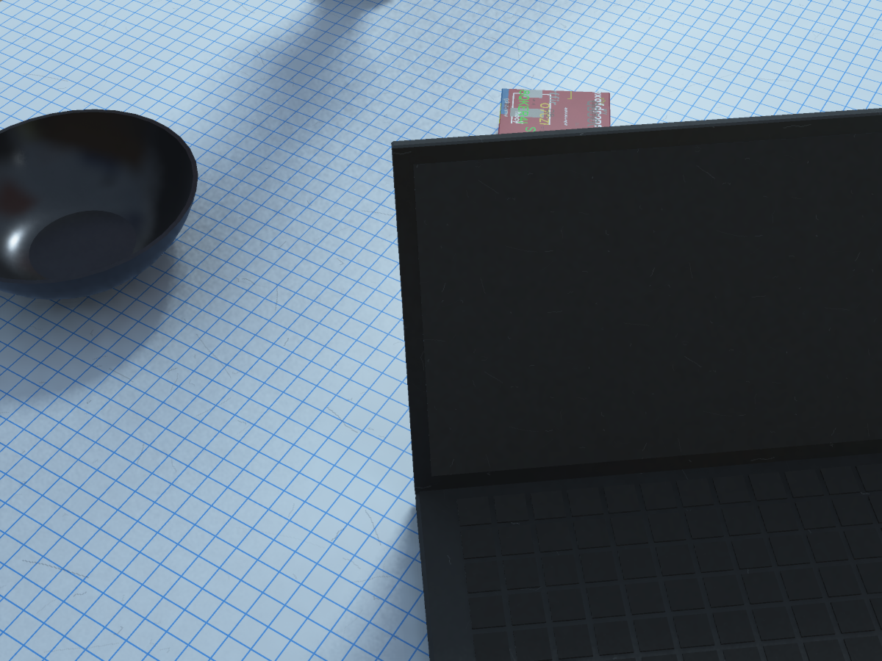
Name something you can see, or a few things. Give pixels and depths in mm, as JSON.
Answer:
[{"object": "bowl", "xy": [89, 200], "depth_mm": 762}]

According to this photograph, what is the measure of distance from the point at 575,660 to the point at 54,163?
472 millimetres

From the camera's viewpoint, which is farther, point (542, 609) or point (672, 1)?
point (672, 1)

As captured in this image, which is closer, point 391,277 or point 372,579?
point 372,579

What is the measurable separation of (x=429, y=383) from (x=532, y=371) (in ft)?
0.17

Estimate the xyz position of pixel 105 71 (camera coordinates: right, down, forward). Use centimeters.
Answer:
(-25.4, -19.6, 87.1)

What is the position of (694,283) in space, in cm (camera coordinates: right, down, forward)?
(12.1, -2.2, 55.0)

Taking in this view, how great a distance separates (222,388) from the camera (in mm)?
658

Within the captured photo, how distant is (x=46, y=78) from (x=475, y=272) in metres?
0.48

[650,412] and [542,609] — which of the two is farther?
[650,412]

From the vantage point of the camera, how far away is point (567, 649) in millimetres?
532

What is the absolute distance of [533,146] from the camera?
1.679 feet

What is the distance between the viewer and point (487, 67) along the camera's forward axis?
2.845 ft

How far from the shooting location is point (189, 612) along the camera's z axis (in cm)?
56.2

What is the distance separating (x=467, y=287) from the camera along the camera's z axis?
54.1 centimetres

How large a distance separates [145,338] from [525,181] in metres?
0.28

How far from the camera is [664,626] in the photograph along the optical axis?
53.9 cm

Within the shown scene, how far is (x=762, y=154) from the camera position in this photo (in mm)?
522
